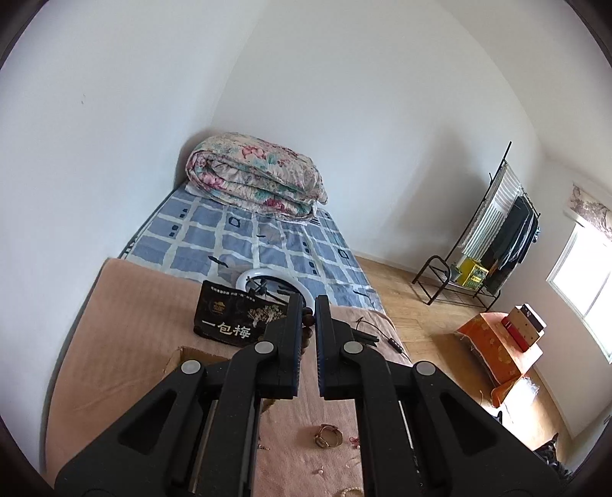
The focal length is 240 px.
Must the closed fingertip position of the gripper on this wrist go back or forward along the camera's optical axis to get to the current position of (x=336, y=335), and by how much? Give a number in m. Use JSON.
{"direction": "back", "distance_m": 0.041}

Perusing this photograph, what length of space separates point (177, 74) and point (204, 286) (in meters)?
0.629

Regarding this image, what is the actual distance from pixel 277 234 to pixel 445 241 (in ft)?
6.530

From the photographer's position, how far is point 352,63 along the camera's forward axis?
1267 mm

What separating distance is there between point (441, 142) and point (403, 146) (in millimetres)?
419

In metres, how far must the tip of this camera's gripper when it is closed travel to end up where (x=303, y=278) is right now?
0.769

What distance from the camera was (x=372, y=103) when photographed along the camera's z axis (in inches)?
56.84

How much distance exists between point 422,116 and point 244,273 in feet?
5.803

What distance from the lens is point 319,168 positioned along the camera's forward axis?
1635 mm

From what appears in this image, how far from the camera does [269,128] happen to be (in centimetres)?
142.2

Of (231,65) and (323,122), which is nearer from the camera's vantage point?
(231,65)

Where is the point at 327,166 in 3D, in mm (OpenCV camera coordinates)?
(145, -537, 1634)

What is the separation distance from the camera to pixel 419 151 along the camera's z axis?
168.9 centimetres

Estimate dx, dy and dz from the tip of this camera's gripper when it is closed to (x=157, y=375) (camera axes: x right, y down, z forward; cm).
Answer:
(-29.3, 22.8, 20.5)

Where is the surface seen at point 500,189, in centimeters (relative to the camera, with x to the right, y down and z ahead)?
(172.6, -46.7, 154.7)

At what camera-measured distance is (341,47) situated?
1192 mm

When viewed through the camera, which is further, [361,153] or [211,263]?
[361,153]

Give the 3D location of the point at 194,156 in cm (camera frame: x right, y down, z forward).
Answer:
(-51.0, -38.7, 93.8)

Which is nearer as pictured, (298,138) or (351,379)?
(351,379)

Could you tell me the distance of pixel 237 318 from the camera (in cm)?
47.6

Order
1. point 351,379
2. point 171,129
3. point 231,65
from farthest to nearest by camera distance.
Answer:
point 231,65, point 171,129, point 351,379

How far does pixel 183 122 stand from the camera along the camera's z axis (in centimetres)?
78.5

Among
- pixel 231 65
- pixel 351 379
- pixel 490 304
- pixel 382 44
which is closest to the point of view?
pixel 351 379

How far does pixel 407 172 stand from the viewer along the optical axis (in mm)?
1772

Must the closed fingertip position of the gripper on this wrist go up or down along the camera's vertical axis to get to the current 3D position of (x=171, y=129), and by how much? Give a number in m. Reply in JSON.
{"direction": "up", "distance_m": 0.442}

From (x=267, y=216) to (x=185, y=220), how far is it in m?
0.457

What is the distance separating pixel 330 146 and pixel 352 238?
81.0cm
